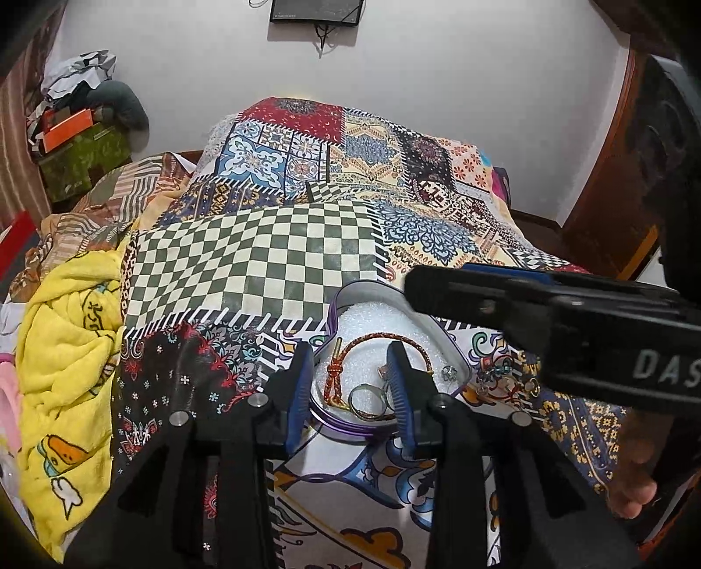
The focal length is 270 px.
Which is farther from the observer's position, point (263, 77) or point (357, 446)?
point (263, 77)

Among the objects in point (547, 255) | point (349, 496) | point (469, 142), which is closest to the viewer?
point (349, 496)

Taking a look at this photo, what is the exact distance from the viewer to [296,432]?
2.96 inches

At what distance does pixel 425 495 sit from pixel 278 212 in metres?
0.25

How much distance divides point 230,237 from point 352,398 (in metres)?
0.18

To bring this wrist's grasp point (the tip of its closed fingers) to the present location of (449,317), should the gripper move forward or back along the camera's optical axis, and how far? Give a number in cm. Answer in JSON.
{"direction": "back", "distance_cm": 3.9}

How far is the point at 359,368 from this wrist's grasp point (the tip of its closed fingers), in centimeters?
2.5

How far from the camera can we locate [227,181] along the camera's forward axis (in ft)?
1.23

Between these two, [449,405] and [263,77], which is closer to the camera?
[449,405]

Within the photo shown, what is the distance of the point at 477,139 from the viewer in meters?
1.30

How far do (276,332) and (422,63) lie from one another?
1.44 metres

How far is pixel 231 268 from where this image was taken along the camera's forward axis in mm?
193

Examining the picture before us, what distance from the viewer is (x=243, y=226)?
0.23 meters

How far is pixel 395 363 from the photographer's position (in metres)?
0.11

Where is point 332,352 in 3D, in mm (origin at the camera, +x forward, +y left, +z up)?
(150, 11, -40)

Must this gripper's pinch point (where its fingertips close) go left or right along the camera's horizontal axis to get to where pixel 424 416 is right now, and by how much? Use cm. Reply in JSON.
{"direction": "right", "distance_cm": 2.3}

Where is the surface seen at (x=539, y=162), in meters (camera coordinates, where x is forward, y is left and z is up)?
(1.386, -1.305, 0.830)

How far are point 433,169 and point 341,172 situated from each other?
0.24 m

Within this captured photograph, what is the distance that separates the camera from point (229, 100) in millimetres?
1032

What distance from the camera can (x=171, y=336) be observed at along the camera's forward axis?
159 millimetres

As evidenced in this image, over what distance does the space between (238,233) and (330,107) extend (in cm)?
55.8

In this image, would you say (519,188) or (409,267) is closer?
(409,267)

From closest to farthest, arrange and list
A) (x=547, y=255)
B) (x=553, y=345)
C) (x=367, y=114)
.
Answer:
(x=553, y=345)
(x=547, y=255)
(x=367, y=114)

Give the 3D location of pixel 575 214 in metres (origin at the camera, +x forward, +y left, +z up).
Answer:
(1.527, -1.780, 0.541)

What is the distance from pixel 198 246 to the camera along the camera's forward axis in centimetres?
22.5

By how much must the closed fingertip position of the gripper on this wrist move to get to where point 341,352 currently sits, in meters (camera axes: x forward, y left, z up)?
(0.026, 0.006, -0.007)

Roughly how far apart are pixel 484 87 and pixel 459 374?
158.7 cm
